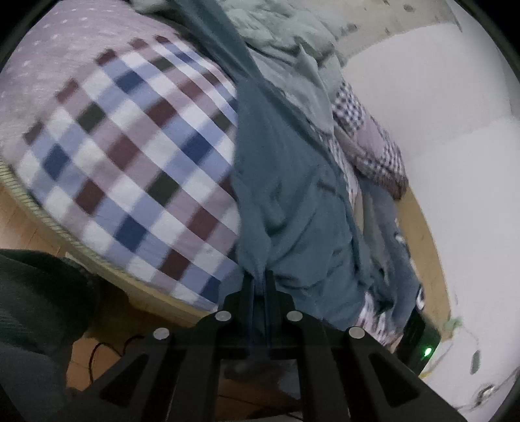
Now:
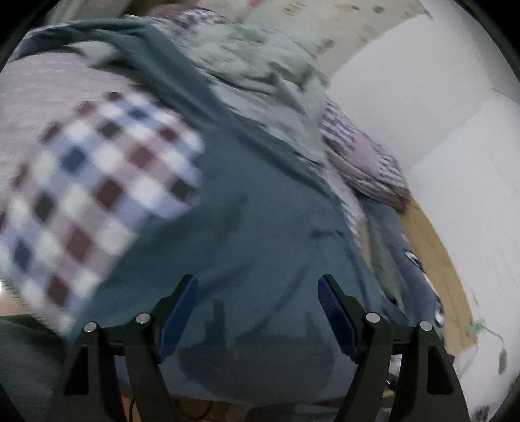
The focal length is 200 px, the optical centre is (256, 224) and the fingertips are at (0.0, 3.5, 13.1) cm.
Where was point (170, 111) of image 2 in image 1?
[210, 61]
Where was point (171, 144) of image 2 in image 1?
[214, 86]
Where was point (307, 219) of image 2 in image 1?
[315, 173]
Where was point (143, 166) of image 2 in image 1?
[192, 97]
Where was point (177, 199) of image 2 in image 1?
[220, 128]
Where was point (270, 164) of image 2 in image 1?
[287, 122]
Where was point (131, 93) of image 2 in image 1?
[176, 40]
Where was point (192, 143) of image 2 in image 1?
[230, 90]
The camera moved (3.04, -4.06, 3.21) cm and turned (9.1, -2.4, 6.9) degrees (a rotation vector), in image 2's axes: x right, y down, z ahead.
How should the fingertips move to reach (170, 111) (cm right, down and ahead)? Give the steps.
Match in image 1: (210, 61)
Lens distortion: noticeable, but triangulation still works here
Without the rotation = (210, 61) rotated by (-9.1, 2.4, -6.9) degrees = (208, 115)
Disparity in x = 208 − 170 = 38 px
Pixels from centre = 208 − 256 = -48 px
Depth = (focal length × move right − pixels from centre × move ahead) / disparity = (200 × 3.04 − (-48) × 3.21) / 38 = (608 − (-154.08)) / 38 = 762.08 / 38 = 20.1 cm
Right of the camera ≈ -10.5 cm
Down from the camera ≈ -14.0 cm
From the fingertips = (right, down, depth) − fingertips = (-10.5, -14.0, 20.1) − (0.0, 3.5, 13.1) = (-10.5, -17.5, 7.0) cm
Between the fingers? no
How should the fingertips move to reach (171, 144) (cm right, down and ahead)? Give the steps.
Match in image 1: (214, 86)
Lens distortion: noticeable, but triangulation still works here
Without the rotation = (214, 86) rotated by (-9.1, 2.4, -6.9) degrees = (213, 134)
Disparity in x = 213 − 171 = 42 px
Pixels from centre = 213 − 256 = -43 px
Depth = (focal length × move right − pixels from centre × move ahead) / disparity = (200 × 3.04 − (-43) × 3.21) / 42 = (608 − (-138.03)) / 42 = 746.03 / 42 = 17.8 cm
Right of the camera ≈ -8.5 cm
Down from the camera ≈ -8.2 cm
From the fingertips = (right, down, depth) − fingertips = (-8.5, -8.2, 17.8) − (0.0, 3.5, 13.1) = (-8.5, -11.7, 4.7) cm
Between the fingers? no
